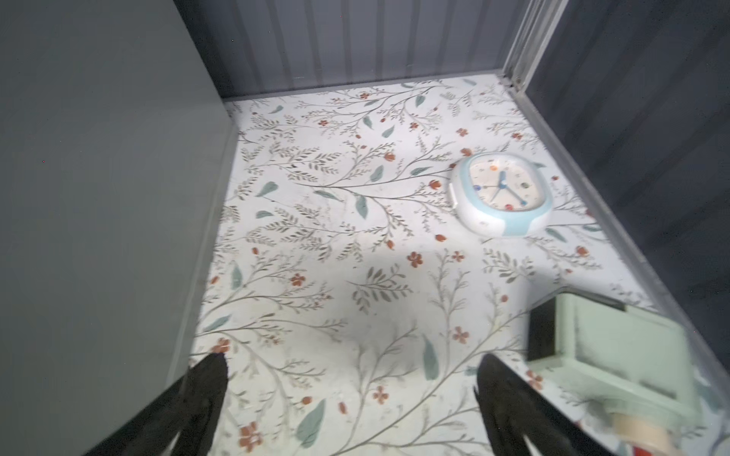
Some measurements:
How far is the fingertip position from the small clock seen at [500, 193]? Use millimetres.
262 millimetres.
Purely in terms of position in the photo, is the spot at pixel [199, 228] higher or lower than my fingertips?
Higher.
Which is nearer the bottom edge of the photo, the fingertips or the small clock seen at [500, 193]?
The fingertips.
